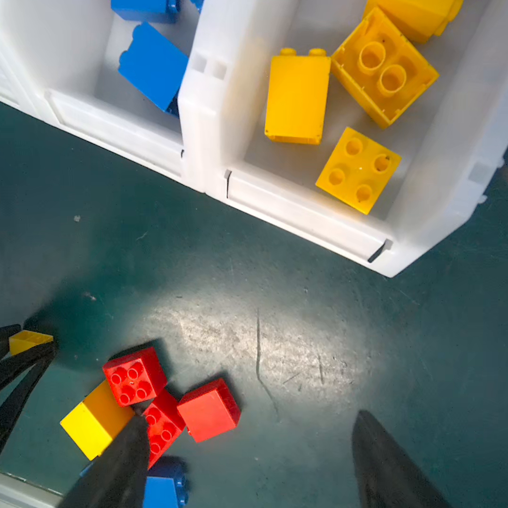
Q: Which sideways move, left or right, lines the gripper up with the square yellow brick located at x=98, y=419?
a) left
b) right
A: a)
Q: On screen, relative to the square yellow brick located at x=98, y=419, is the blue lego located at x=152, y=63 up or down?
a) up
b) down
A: a)
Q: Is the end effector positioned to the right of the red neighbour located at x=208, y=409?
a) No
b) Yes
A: b)
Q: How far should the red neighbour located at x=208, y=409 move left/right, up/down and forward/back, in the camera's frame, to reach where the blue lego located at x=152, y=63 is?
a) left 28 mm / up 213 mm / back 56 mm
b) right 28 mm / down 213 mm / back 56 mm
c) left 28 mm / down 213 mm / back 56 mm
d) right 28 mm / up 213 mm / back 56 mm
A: a)
